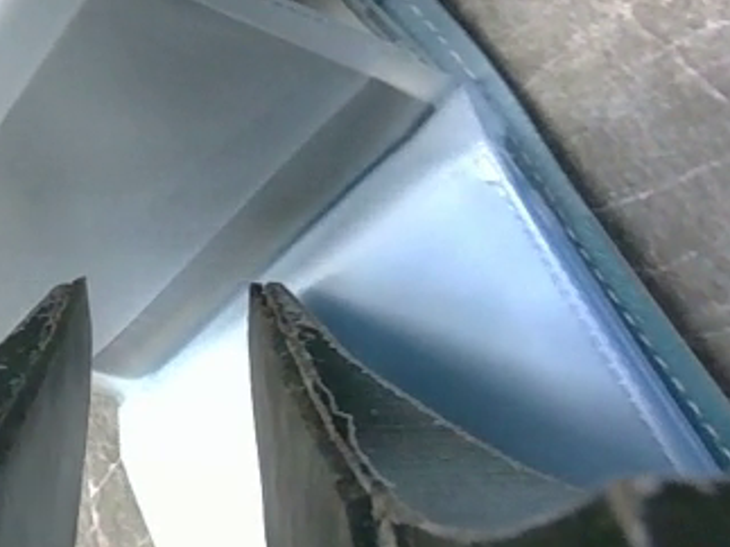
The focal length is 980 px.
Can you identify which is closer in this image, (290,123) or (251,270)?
(290,123)

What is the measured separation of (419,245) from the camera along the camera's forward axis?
5.57 inches

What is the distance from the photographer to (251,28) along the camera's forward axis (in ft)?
0.403

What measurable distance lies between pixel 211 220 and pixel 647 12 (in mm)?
66

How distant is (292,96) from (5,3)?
4.1 centimetres

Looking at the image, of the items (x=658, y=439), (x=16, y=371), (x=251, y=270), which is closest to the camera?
(x=16, y=371)

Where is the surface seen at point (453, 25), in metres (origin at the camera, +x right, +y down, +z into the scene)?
(0.012, -0.035, 0.140)

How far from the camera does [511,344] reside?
0.441 ft

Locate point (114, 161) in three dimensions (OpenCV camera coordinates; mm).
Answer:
(-35, -16, 133)

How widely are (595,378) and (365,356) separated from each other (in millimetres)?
35

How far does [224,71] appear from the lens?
0.414ft

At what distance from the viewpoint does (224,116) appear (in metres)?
0.132

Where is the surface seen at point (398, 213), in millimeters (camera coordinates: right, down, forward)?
(4, -9, 143)

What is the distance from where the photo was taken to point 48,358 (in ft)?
0.347

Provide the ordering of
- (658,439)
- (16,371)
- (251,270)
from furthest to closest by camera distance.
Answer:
(251,270) > (658,439) > (16,371)

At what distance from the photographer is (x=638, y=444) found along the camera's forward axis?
12.6cm

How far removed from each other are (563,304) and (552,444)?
1.8 centimetres

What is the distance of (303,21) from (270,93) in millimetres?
11

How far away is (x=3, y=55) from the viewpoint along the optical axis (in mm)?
114

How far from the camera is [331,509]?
7.4 cm

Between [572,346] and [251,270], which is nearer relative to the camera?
[572,346]

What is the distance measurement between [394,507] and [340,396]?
0.031 metres

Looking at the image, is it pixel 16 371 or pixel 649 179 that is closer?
pixel 16 371
